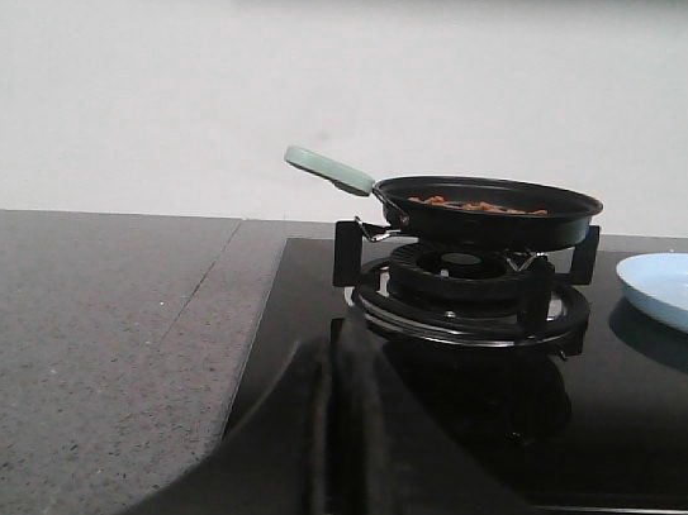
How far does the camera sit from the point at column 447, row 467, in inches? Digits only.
2.9
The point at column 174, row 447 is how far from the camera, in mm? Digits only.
297
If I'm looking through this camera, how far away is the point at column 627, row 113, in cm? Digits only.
71.4
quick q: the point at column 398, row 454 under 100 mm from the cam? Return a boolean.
true
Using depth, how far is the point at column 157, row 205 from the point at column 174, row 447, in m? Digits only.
0.495
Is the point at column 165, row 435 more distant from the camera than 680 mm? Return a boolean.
false
